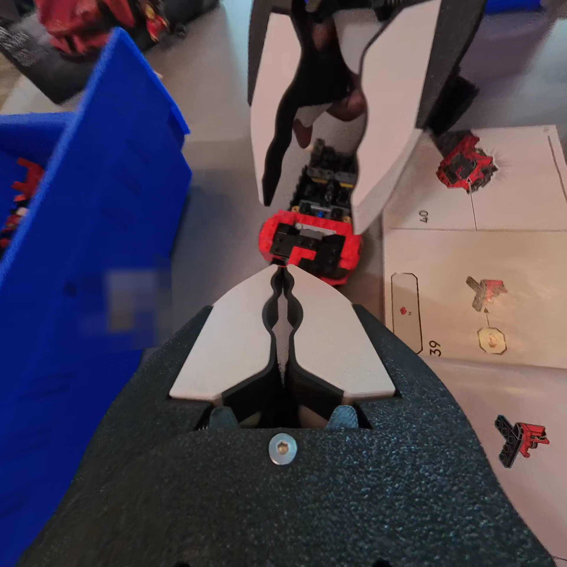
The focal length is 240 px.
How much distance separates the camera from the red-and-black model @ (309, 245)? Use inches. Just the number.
6.3
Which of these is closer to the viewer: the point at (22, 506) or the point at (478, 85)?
point at (22, 506)
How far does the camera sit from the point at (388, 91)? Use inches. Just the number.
4.0
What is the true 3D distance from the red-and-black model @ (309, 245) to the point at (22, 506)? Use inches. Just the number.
7.4
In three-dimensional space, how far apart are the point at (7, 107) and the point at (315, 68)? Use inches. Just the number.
18.0
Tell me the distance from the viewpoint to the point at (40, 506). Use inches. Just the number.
4.4
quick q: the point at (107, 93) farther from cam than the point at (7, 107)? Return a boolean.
false
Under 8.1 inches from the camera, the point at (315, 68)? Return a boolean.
true
